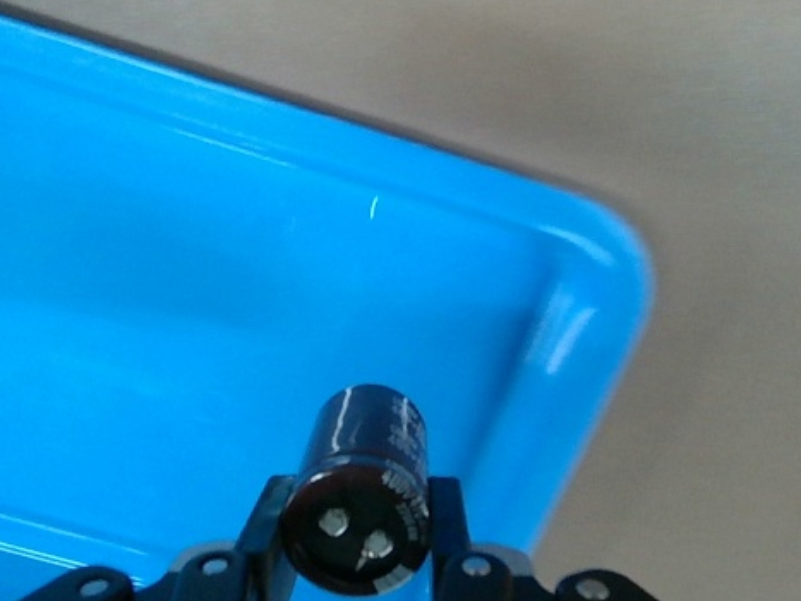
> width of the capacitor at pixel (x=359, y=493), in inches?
1.1 in
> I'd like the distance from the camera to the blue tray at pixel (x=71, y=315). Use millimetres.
264 mm
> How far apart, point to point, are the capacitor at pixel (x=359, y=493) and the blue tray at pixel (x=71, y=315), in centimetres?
18.3 cm
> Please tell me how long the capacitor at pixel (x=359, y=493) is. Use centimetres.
4.9 cm
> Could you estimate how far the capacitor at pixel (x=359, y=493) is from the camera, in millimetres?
133 mm
